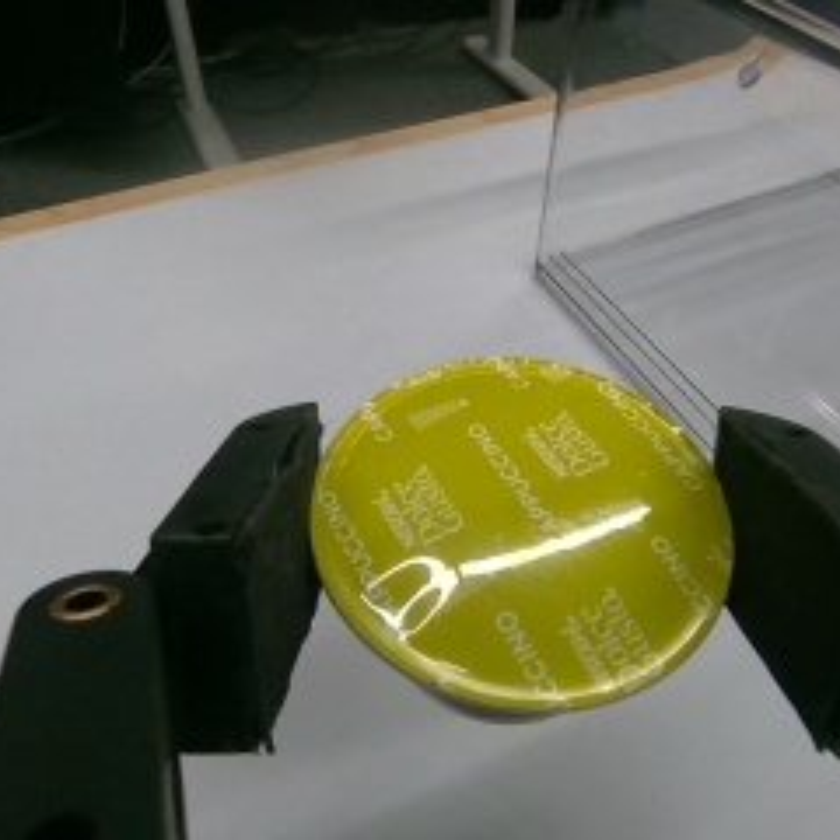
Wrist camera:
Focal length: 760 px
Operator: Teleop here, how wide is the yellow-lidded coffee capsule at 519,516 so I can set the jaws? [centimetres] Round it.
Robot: 5 cm
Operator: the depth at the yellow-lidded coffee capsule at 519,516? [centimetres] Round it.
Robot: 10 cm
